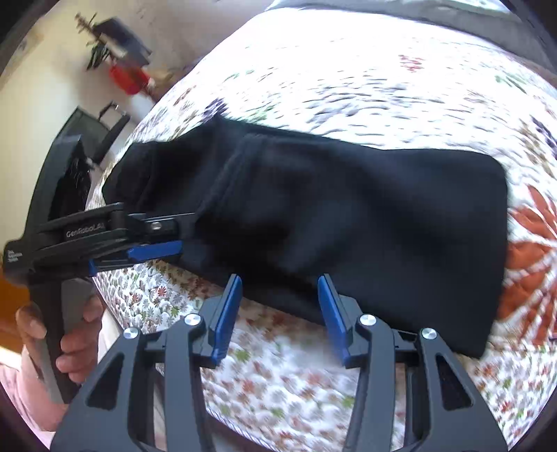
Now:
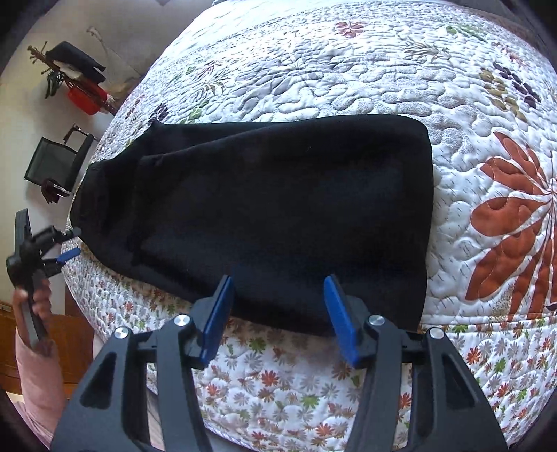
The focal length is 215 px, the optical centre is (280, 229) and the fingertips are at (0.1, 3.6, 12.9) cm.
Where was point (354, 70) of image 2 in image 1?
[416, 108]
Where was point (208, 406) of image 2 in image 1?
[237, 402]
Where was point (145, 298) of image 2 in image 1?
[184, 286]
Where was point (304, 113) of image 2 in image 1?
[373, 139]
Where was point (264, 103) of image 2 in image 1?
[334, 121]
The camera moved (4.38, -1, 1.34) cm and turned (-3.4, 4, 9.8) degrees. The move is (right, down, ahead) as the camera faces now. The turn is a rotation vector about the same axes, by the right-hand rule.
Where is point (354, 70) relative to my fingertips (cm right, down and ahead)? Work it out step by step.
Match in image 1: (416, 108)
Lens distortion: too large to triangulate
Depth by eye ≈ 17.7 cm
Right of the camera ≈ 8.1 cm
Down from the camera ≈ -17.4 cm
From the fingertips = (right, down, depth) - fingertips = (8.1, -17.4, 17.7) - (0.1, 3.6, 12.9) = (8.0, -21.0, 4.8) cm
Between the fingers? no
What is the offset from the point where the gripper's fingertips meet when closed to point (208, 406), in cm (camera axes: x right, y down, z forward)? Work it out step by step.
Match in image 1: (237, 402)
Lens distortion: too large to triangulate
Depth by eye ≈ 13.9 cm
Right of the camera ≈ -6.6 cm
Down from the camera ≈ 16.4 cm
From the fingertips = (right, down, depth) - fingertips = (-6.6, 16.4, 13.9) - (0.1, 3.6, 12.9) = (-6.7, 12.8, 1.0) cm
Between the fingers? no
